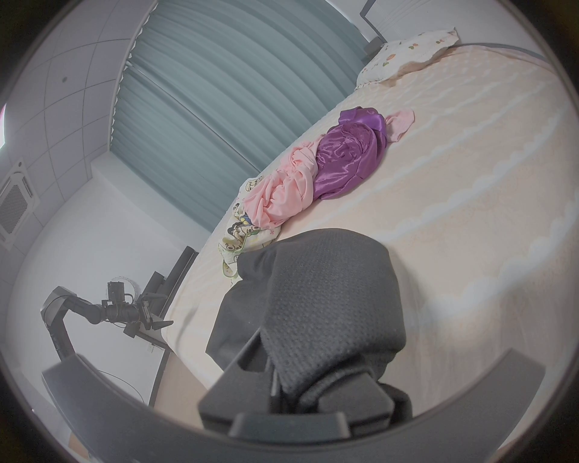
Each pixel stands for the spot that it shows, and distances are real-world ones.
1. Please give distance of the spot at pixel 181,277 from the spot at pixel 165,347. Reply in plain English.
Approximately 114.7 centimetres.
2. Please give distance of the spot at pixel 342,204 from the spot at pixel 328,162. Reply in plain English.
Approximately 11.5 centimetres.
3. Please give distance of the spot at pixel 212,225 from the spot at pixel 317,218. Reply in plain English.
Approximately 269.8 centimetres.
4. I want to know how far the spot at pixel 342,204 is from the camera. Reply in plain English.
About 21.3 centimetres from the camera.
5. What's the range from the camera to the spot at pixel 328,162? Reply in plain English.
It's roughly 27.8 centimetres from the lens.
6. Which is further into the scene, the spot at pixel 212,225 or the spot at pixel 181,277? Reply in plain English.
I'd go with the spot at pixel 212,225.
7. How far away from the viewer does the spot at pixel 421,138 sit? Reply in plain English.
Close to 15.7 centimetres.
